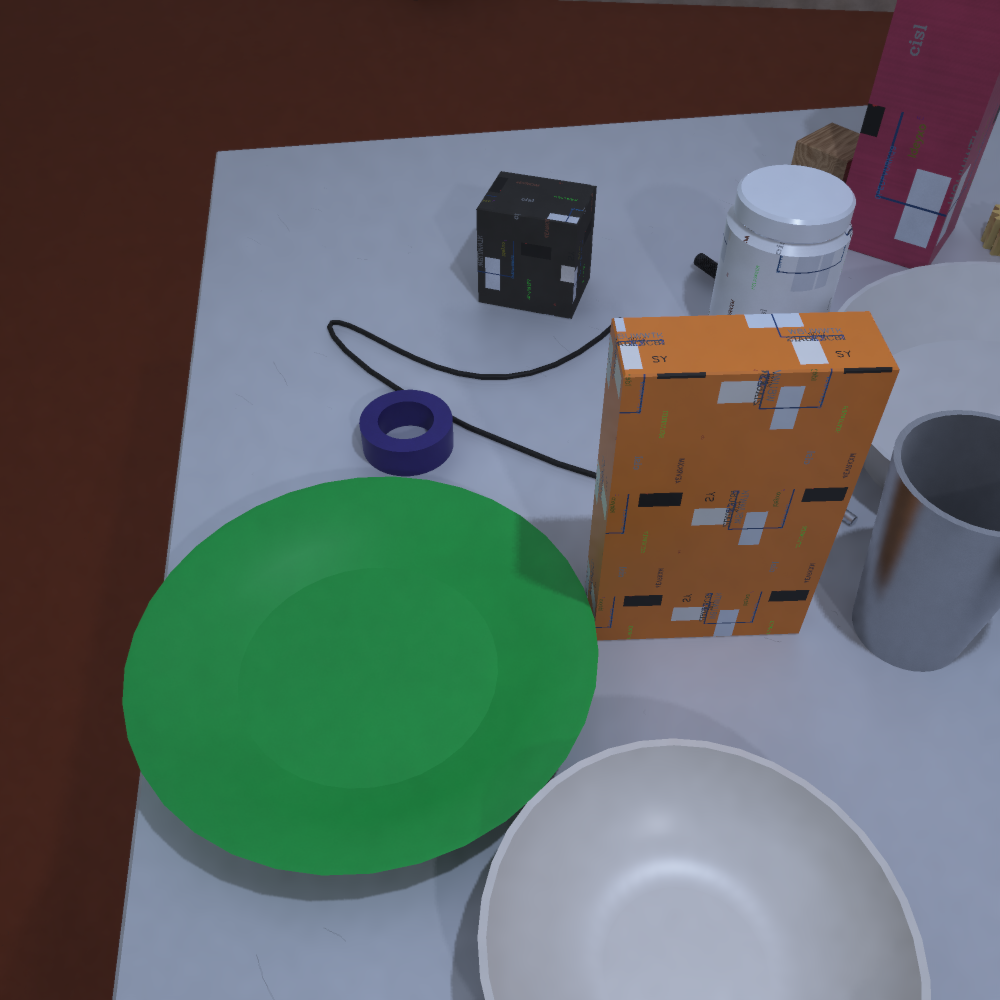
**Question:** What's the camera's distance to the plate at 360,675?
(A) 136.3 cm
(B) 77.7 cm
(C) 44.3 cm
**Answer:** (C) 44.3 cm

**Question:** what depth is the box at 728,467 at
(A) 23.8 cm
(B) 37.7 cm
**Answer:** (B) 37.7 cm

**Question:** Is the point at 103,461 nearer to the camera than the point at 697,364, or the other way round?
(A) the point at 697,364
(B) the point at 103,461
**Answer:** (A) the point at 697,364

